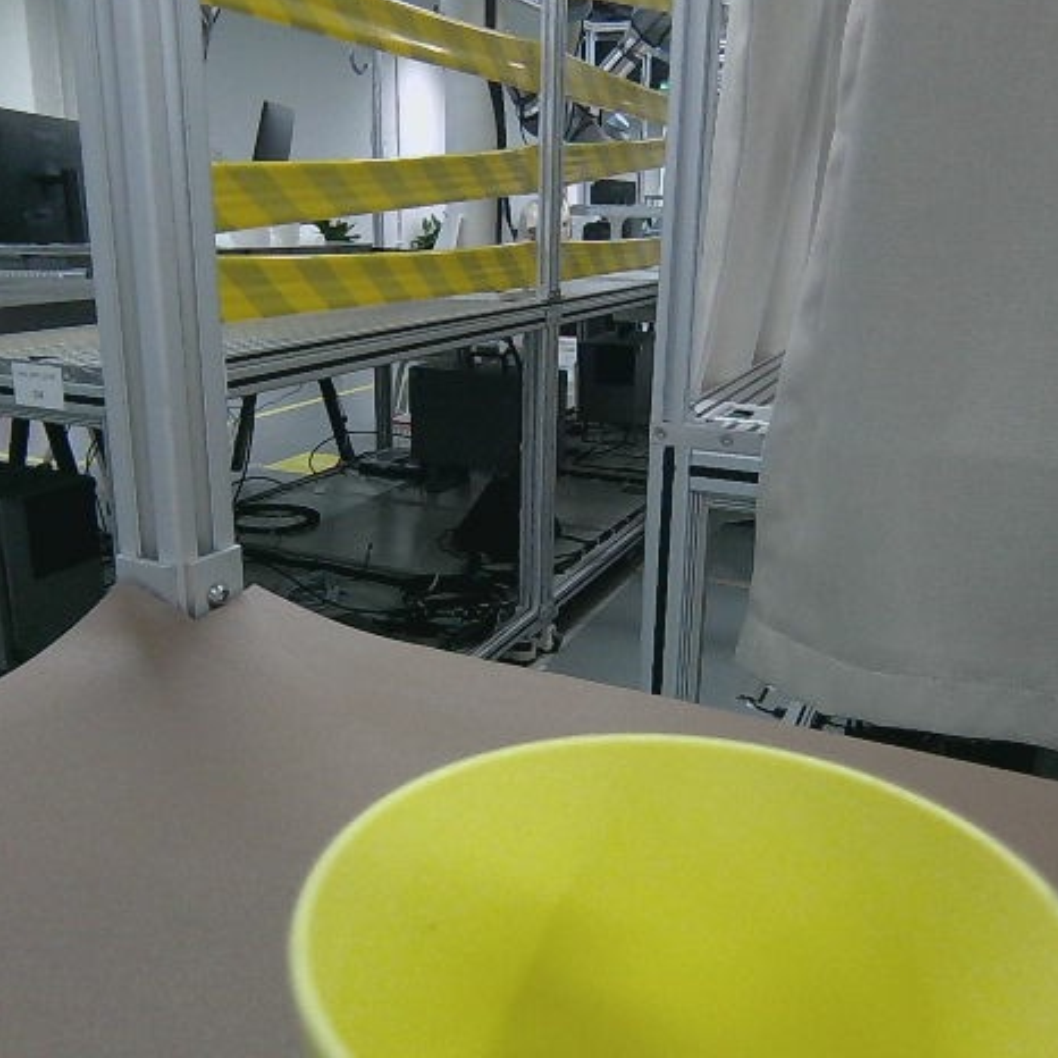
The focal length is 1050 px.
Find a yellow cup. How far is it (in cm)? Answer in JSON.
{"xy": [468, 900], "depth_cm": 18.6}
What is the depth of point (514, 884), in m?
0.193
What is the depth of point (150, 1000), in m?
0.218
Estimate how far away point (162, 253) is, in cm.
34.8
